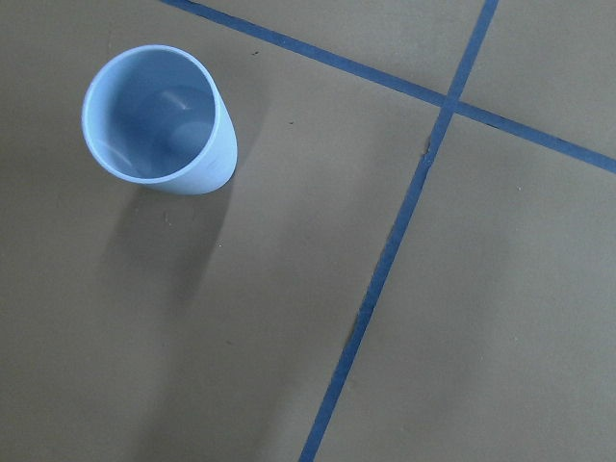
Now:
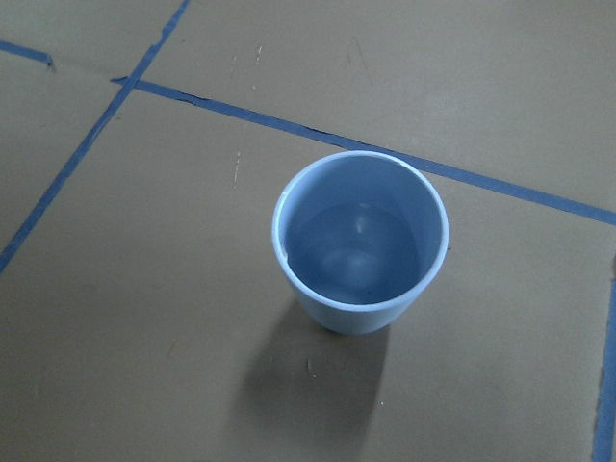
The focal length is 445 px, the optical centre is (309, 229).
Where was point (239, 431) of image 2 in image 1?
[111, 261]
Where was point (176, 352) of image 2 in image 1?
[62, 202]
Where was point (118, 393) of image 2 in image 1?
[20, 231]
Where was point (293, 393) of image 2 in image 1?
[153, 235]
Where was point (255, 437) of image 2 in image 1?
[123, 266]
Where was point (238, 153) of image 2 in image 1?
[112, 21]
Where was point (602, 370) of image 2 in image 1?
[393, 226]
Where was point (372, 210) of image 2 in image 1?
[199, 90]
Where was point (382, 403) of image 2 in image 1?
[220, 245]
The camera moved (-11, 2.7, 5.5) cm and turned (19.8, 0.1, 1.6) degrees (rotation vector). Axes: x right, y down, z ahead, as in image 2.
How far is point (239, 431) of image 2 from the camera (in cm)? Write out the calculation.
In image 1: (111, 261)
Lens distortion: small
With the camera's turn undone = (111, 261) rotated by (-19.8, -0.1, -1.6) degrees = (95, 433)
Parallax in x = 95 − 239 = -144 px
Pixels from centre = 95 − 309 = -214 px
Depth = (focal length × move right − pixels from centre × move ahead) ÷ parallax = (445 × (-11) − (-214) × 5.5) ÷ (-144) = (-4895 − (-1177)) ÷ (-144) = -3718 ÷ (-144) = 25.8 cm
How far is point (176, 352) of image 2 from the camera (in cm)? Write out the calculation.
In image 1: (62, 202)
Lens distortion: small
With the camera's turn undone = (62, 202) rotated by (-19.8, -0.1, -1.6) degrees = (52, 367)
Parallax in x = 52 − 176 = -124 px
Pixels from centre = 52 − 309 = -257 px
Depth = (focal length × move right − pixels from centre × move ahead) ÷ parallax = (445 × (-11) − (-257) × 5.5) ÷ (-124) = (-4895 − (-1413.5)) ÷ (-124) = -3481.5 ÷ (-124) = 28.1 cm
